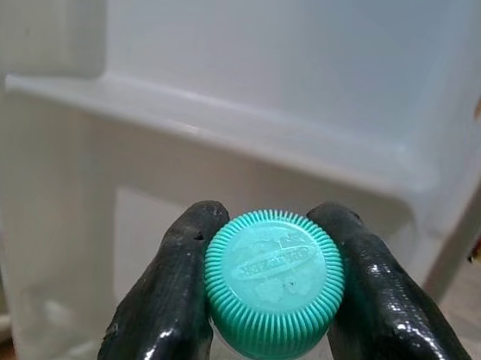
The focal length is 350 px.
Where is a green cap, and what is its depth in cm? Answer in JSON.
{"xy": [274, 279], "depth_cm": 7.2}
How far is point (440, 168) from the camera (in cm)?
20.3
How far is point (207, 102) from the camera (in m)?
0.277
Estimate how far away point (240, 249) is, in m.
0.076
